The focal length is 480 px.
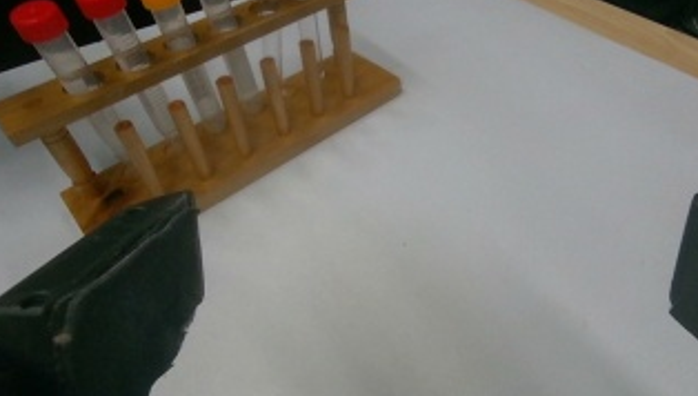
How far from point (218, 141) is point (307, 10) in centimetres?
10.9

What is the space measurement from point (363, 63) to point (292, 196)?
0.459 ft

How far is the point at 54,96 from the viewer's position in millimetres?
267

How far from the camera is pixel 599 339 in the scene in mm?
230

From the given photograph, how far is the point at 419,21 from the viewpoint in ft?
1.53

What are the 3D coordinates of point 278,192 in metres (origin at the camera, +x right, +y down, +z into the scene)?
(-0.045, -0.004, 0.322)

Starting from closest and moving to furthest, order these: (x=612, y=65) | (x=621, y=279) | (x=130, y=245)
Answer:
(x=130, y=245)
(x=621, y=279)
(x=612, y=65)

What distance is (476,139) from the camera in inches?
13.35

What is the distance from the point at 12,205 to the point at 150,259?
0.33 m

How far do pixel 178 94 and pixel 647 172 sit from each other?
35.9cm

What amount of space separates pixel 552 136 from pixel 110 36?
28.3 cm

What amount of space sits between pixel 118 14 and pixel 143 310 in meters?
0.23

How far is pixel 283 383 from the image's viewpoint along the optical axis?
23.4 centimetres

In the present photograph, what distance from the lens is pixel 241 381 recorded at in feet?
0.78

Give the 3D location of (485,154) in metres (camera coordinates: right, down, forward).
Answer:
(0.095, -0.030, 0.327)

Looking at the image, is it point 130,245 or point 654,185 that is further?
point 654,185

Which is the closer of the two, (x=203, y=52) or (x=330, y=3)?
(x=203, y=52)

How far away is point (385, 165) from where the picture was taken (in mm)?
329

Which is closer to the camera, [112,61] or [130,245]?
[130,245]

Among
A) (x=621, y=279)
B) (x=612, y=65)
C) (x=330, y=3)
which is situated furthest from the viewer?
(x=612, y=65)

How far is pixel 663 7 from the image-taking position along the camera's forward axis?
1406 millimetres

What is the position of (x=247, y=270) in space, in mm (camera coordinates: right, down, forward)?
(-57, 41, 281)

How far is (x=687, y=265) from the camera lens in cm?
7.7
